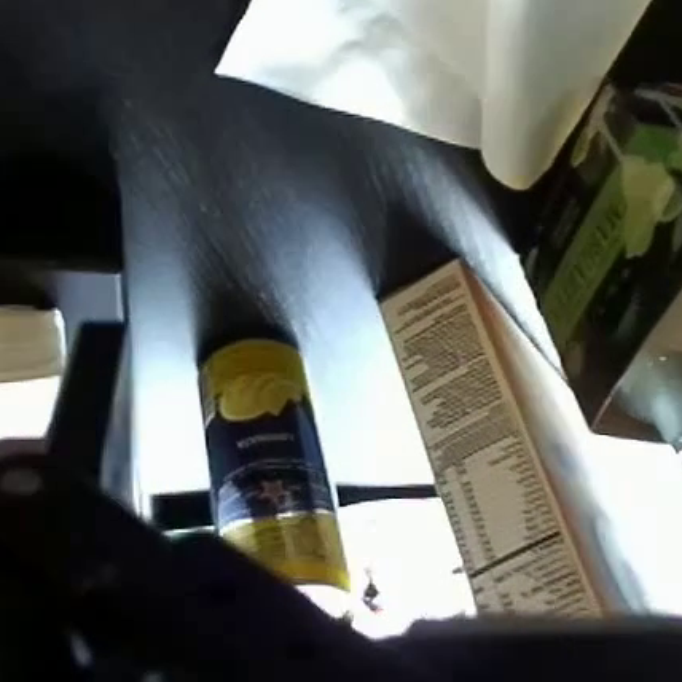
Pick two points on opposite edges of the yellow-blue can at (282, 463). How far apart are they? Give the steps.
True size ≈ 5.1 cm
Opposite edges: (211, 478), (322, 456)
Size in the image = √((322 − 211)² + (478 − 456)²) = 113 px
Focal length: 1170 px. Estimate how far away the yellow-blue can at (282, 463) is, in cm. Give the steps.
Distance = focal length × true size / size in the image = 1170 × 5.1 / 113 = 52.8 cm
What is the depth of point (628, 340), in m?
0.46
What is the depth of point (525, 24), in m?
0.44
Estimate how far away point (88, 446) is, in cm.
12.6
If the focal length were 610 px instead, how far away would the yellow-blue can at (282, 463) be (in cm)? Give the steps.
Distance = focal length × true size / size in the image = 610 × 5.1 / 113 = 27.5 cm
